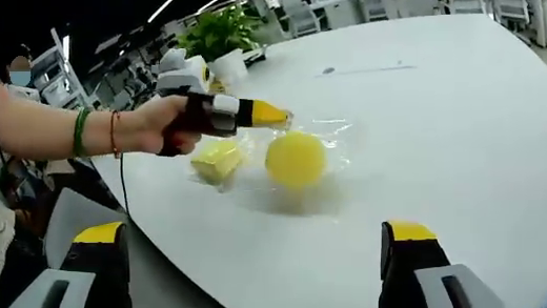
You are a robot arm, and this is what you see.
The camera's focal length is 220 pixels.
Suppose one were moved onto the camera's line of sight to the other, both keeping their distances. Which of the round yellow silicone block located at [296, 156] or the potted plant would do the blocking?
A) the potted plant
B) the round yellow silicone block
B
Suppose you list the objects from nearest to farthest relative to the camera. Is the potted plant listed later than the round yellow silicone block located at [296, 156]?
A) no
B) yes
B
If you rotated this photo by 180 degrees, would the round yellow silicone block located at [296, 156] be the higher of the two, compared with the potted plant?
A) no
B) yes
B
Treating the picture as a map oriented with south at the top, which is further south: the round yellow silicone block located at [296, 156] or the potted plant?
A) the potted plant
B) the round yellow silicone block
A
